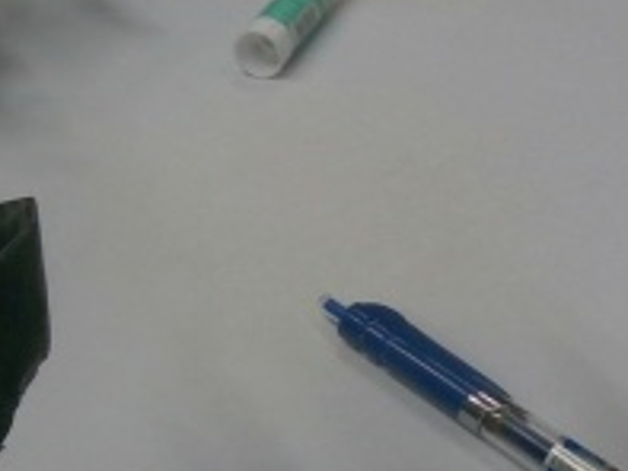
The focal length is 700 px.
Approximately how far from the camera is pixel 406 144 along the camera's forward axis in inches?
10.85

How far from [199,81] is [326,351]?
0.583 ft

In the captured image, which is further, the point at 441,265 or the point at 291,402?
the point at 441,265

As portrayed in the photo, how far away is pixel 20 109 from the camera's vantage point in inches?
12.76

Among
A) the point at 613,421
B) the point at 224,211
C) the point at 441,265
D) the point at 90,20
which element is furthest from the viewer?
the point at 90,20

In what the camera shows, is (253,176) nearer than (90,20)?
Yes

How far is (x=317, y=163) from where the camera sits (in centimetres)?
27.1

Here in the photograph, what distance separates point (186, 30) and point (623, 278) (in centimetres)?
26.4

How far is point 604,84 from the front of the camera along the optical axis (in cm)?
29.6

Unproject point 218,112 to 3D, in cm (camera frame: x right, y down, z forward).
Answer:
(-4.3, -5.5, 30.7)

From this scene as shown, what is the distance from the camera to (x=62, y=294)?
229mm

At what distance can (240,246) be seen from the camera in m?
0.24

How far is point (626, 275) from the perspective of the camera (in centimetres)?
21.4

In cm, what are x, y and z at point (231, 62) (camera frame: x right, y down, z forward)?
(-4.1, -8.7, 34.3)

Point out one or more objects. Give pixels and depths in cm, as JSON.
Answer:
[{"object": "pen", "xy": [527, 440], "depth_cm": 16.6}]

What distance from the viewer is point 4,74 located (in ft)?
1.16

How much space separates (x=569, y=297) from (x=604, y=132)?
93mm

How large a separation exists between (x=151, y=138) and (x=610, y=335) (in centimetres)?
19.4
